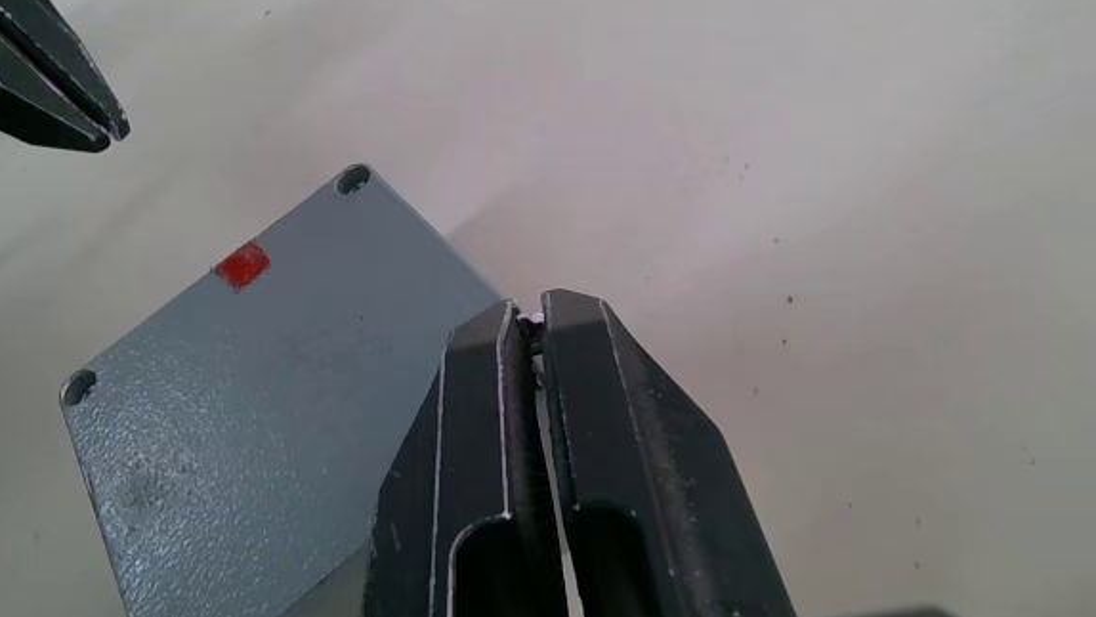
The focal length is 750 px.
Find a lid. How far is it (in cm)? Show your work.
Position in the image: (258, 430)
Endpoints: (109, 553), (472, 267)
Apparent span = √((472 - 109)² + (553 - 267)²) = 462 px
True span ≈ 7.4 cm
Distance from the camera = focal length · true span / apparent span = 750 · 7.4 / 462 = 12.0 cm
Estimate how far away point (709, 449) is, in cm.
6.8
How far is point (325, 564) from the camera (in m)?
0.104
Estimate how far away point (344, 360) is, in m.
0.125
